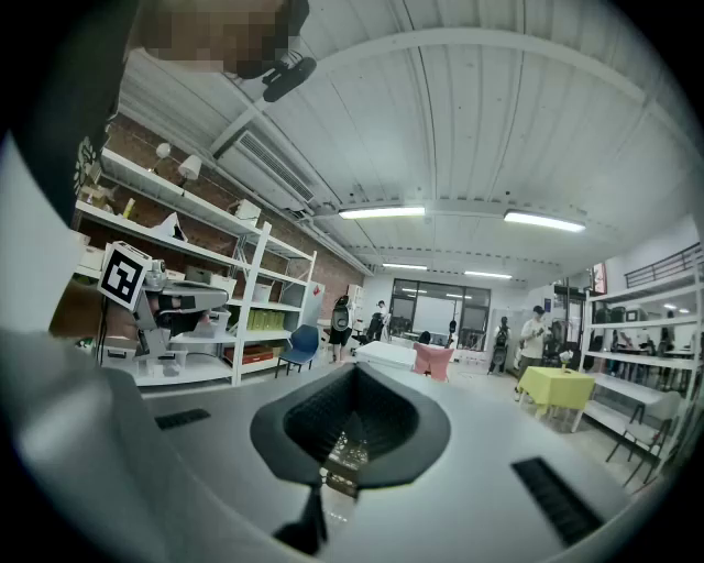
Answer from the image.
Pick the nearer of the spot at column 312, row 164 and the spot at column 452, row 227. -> the spot at column 312, row 164
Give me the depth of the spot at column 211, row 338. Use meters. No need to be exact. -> around 1.3 m
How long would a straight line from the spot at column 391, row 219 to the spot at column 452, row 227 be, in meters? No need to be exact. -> around 1.1 m
